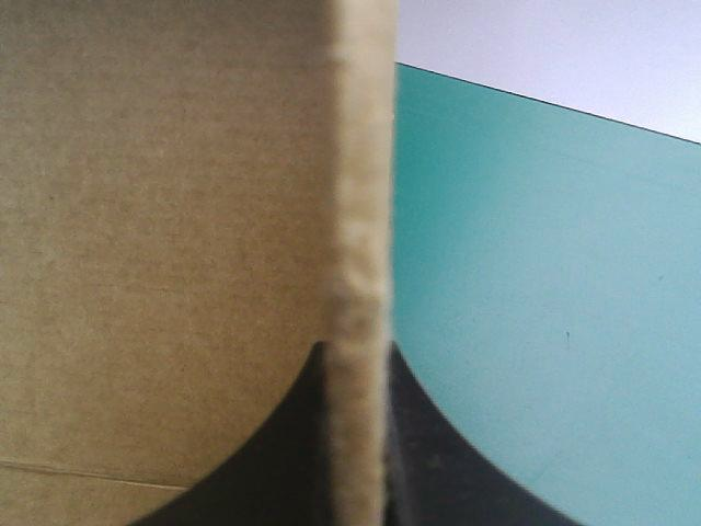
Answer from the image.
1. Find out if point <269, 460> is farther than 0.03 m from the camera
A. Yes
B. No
A. Yes
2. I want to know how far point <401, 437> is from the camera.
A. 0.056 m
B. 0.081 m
B. 0.081 m
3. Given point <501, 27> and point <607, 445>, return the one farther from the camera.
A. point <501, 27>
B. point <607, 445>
A. point <501, 27>
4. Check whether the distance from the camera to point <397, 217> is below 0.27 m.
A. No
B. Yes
A. No
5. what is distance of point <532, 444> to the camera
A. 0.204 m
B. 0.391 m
B. 0.391 m
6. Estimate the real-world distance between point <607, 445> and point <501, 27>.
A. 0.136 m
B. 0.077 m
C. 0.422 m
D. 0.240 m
C. 0.422 m
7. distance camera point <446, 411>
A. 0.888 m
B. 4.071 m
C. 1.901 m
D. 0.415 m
D. 0.415 m
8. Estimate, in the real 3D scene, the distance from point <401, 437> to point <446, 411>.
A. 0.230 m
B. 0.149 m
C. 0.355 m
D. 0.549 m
C. 0.355 m
